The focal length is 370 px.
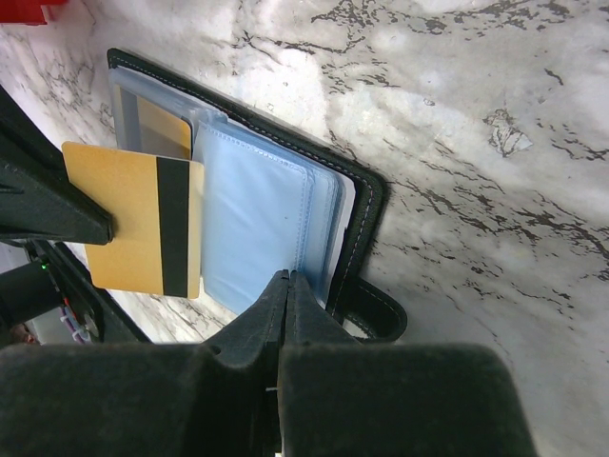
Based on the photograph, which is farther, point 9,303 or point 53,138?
point 9,303

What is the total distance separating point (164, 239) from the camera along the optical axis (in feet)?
0.572

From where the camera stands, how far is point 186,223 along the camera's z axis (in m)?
0.170

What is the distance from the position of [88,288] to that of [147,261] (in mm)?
281

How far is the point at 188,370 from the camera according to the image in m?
0.034

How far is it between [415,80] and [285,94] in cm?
4.8

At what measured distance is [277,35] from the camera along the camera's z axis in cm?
12.3

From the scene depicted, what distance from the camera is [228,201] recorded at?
15.5 centimetres

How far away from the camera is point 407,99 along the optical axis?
0.338 feet

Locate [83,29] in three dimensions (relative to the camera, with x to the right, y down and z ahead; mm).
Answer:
(-124, -111, 204)

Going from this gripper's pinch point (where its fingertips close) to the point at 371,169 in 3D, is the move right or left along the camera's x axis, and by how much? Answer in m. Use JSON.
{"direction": "right", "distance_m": 0.026}

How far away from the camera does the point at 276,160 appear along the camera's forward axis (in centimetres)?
13.0

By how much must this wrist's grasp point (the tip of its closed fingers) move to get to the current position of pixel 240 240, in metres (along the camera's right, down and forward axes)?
(-0.023, -0.016, 0.012)

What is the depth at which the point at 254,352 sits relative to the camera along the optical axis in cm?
7.1

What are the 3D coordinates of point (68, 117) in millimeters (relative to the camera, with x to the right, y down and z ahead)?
(-171, -81, 264)

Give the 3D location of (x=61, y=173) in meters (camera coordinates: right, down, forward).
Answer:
(-0.100, -0.023, 0.150)

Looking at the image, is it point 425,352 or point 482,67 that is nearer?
point 425,352

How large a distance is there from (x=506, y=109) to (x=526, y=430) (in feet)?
0.262

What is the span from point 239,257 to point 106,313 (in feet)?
1.002

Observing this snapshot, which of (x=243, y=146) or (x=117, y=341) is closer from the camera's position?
(x=243, y=146)

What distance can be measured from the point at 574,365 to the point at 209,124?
143mm

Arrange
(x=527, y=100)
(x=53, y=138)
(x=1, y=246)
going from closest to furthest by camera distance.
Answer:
(x=527, y=100) → (x=53, y=138) → (x=1, y=246)

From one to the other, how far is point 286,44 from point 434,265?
3.38 inches

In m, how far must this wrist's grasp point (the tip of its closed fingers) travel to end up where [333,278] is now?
0.019

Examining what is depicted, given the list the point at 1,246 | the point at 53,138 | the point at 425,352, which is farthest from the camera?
the point at 1,246

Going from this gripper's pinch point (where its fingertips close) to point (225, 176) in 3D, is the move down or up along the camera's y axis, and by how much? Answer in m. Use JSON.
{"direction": "up", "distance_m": 0.041}

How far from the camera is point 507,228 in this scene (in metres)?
0.099
